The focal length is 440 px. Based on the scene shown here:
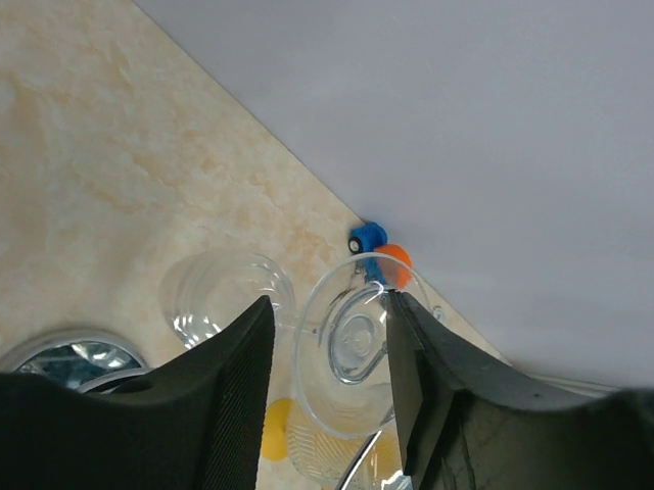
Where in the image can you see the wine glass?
(355, 347)

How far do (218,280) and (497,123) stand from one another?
33.8 cm

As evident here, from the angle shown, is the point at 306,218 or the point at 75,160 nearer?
the point at 75,160

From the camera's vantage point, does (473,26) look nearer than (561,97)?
Yes

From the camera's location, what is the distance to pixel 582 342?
771mm

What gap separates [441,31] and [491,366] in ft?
1.121

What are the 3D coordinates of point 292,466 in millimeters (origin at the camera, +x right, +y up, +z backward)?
(-44, -285, -566)

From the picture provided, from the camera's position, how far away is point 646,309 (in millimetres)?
606

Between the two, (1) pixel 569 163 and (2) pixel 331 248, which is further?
(2) pixel 331 248

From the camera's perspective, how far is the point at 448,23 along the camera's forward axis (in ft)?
1.139

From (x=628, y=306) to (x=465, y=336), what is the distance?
1.049 feet

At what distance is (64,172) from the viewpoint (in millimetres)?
401

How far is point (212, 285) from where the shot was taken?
49.9 cm

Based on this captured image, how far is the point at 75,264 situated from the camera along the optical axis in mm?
405

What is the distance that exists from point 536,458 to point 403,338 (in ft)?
0.214

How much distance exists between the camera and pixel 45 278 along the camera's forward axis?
0.388 m

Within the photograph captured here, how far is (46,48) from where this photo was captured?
0.395 m

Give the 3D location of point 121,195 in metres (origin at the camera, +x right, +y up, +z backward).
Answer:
(-0.202, 0.049, -0.434)
